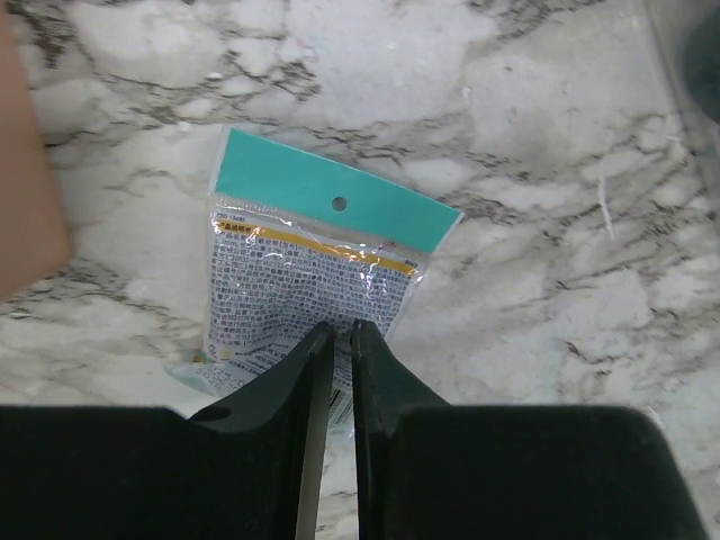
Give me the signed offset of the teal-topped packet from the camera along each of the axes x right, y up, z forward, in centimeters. (-1.4, 1.1, 13.6)
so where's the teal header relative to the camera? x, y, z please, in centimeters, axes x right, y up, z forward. (-2.9, 3.0, 12.6)
